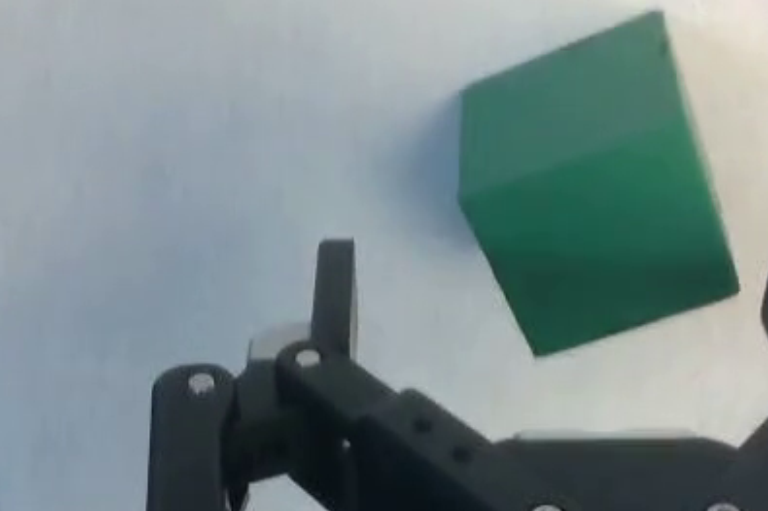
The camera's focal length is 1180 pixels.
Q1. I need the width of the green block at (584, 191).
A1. It's about 4.9 centimeters across.

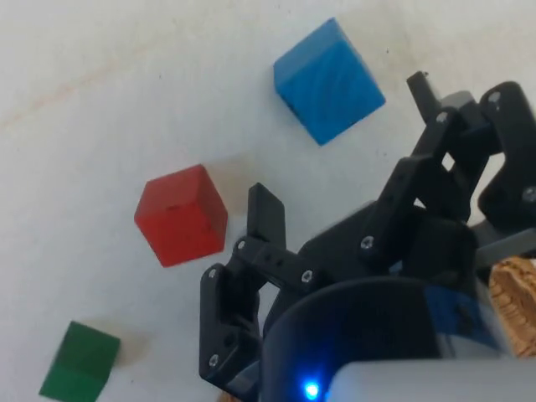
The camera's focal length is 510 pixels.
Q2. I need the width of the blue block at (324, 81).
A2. It's about 4.9 centimeters across.

